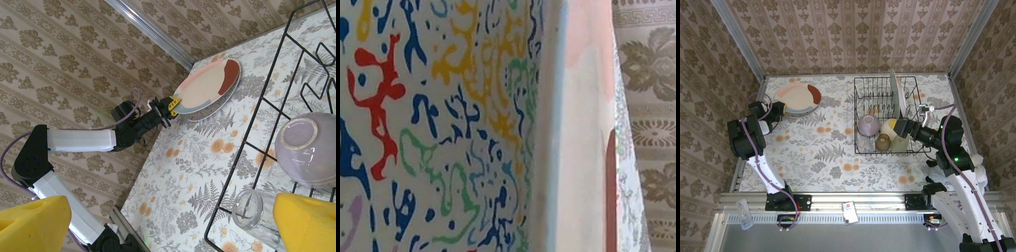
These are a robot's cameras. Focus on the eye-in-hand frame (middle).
The squiggle-patterned plate seen at (367, 160) appears at a camera distance of 120 mm.
The depth of point (631, 240) is 398 mm.
In the depth comparison of point (668, 77) and point (440, 9), the closer one is point (440, 9).
As for point (408, 67) and point (673, 96), the farther away is point (673, 96).
Point (421, 53) has a depth from the camera of 139 mm.
The estimated depth of point (439, 210) from the camera is 146 mm.
